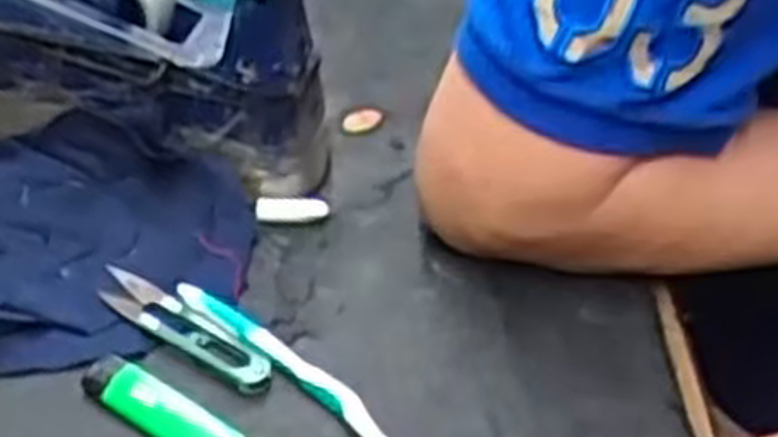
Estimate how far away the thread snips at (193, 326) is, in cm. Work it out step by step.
Opposite edges: (108, 274), (271, 375)
Real span ≈ 9.0 cm
Span in the image = sqrt((271 - 108)^2 + (375 - 274)^2) = 192 px
Focal length ≈ 1220 px
Distance from the camera = focal length * real span / span in the image = 1220 * 9.0 / 192 = 57.2 cm
